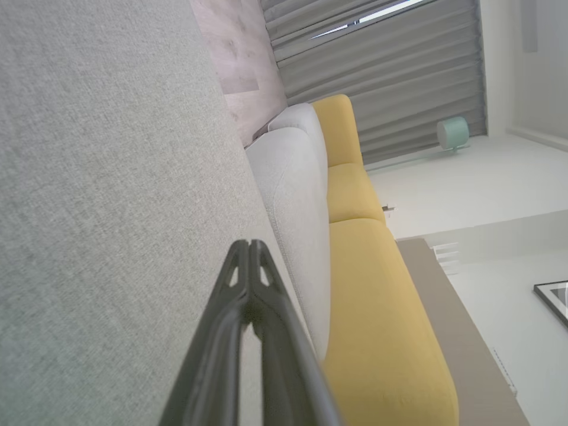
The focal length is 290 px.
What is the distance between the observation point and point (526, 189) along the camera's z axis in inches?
84.01

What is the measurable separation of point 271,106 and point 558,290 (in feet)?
7.36

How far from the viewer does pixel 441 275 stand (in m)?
1.58

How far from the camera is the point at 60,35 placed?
5.37 inches

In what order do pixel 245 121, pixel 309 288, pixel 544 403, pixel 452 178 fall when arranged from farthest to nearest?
pixel 452 178
pixel 245 121
pixel 544 403
pixel 309 288

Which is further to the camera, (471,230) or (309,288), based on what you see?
(471,230)

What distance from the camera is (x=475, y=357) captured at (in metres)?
1.12

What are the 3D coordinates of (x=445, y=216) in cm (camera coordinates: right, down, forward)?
(109.2, 2.9, 209.4)

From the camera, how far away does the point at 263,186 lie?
698 millimetres

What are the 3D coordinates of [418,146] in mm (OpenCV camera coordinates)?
(1541, -766, 3561)

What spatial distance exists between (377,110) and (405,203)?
4.923 feet

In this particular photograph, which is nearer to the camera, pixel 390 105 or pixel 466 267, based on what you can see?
pixel 466 267

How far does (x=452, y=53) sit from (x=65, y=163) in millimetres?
3886

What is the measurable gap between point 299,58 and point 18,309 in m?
3.68

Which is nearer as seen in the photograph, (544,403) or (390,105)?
(544,403)

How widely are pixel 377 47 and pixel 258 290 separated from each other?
3.73 m

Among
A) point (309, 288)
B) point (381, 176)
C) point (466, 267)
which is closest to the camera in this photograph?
point (309, 288)

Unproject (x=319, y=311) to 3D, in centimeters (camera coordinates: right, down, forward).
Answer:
(9.6, 26.9, 79.2)

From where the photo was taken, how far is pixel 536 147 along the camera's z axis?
2.75 meters

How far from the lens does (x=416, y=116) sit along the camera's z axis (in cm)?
343.9

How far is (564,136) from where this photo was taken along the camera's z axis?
267.9 centimetres

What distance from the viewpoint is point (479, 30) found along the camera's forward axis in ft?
10.04

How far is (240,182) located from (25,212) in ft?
0.80
